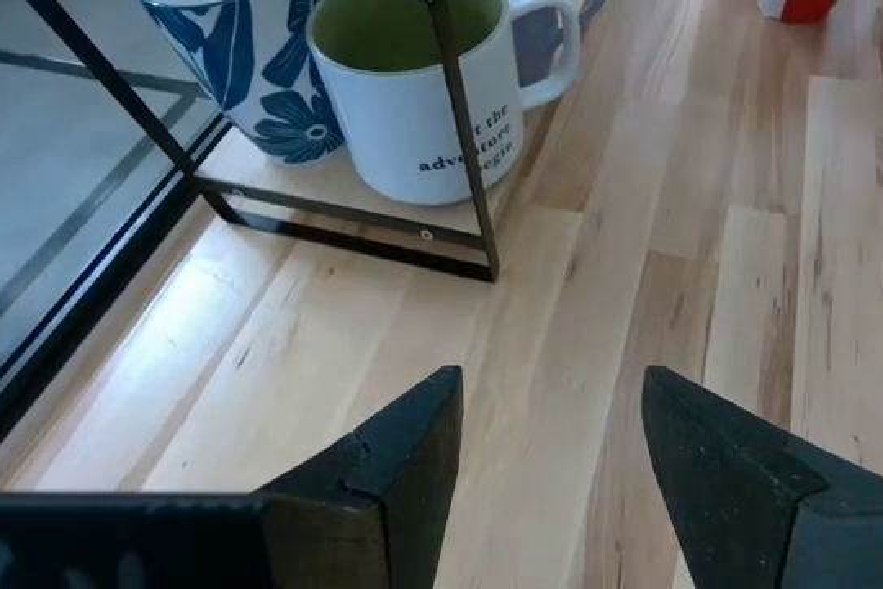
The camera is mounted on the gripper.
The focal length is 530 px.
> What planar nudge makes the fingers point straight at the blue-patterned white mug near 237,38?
Left 13.6 centimetres and up 8.6 centimetres
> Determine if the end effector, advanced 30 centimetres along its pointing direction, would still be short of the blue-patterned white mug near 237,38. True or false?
False
